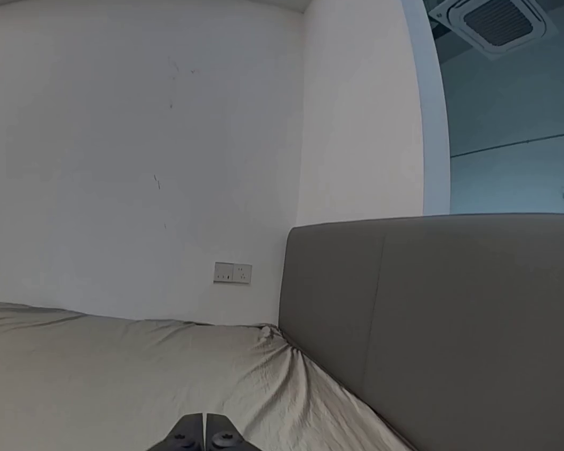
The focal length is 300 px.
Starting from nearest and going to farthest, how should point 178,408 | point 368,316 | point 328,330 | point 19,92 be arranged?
1. point 178,408
2. point 368,316
3. point 328,330
4. point 19,92

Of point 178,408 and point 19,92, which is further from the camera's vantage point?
point 19,92

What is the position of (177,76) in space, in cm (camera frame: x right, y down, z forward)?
(-47.8, -77.4, 137.0)

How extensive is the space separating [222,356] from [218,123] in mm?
1065

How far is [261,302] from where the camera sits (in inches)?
56.90

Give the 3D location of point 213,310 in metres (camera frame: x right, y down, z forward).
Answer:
(-0.318, 0.399, 1.363)

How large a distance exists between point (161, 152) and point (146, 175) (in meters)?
0.13

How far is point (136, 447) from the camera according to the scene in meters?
0.39

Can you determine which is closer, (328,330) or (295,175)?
(328,330)

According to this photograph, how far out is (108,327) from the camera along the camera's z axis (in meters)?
1.03

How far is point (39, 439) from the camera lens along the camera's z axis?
31.5 cm

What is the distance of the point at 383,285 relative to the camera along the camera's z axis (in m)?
0.73

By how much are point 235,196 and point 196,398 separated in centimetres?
97.1

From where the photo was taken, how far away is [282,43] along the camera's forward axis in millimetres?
1578

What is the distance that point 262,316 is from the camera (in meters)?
1.44

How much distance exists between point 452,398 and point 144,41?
6.065ft

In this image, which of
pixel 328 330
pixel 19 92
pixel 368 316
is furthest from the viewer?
pixel 19 92

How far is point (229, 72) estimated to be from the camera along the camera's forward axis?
57.52 inches

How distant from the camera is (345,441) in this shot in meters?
0.54

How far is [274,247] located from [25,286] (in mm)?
1249

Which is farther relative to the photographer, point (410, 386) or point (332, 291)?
point (332, 291)

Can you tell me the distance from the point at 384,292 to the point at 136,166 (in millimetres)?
1156

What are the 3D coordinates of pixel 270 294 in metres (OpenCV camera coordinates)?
(-0.051, 0.337, 1.462)
